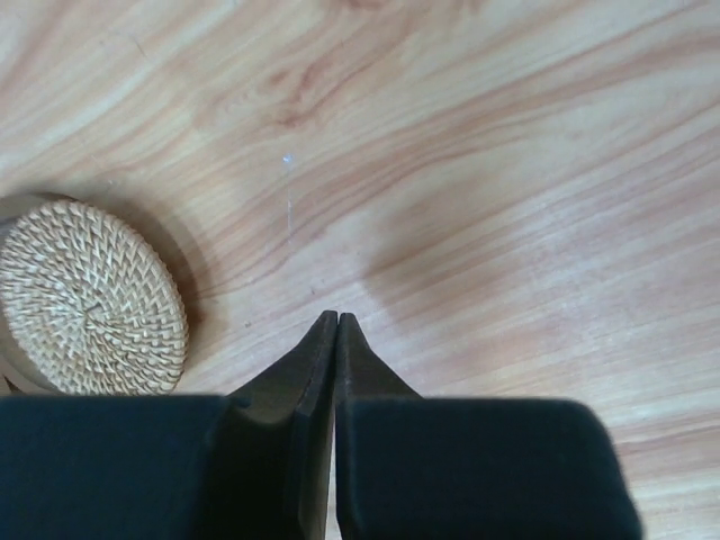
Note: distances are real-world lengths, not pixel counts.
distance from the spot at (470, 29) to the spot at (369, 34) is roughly 3.3 cm
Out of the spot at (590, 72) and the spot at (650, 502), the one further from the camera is the spot at (650, 502).
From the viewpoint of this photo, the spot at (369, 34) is 14.4 cm away.
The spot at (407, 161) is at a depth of 15.2 cm.
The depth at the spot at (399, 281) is 16.4 cm.
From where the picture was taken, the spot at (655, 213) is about 13.5 cm away.
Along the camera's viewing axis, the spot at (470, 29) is 13.6 cm out.
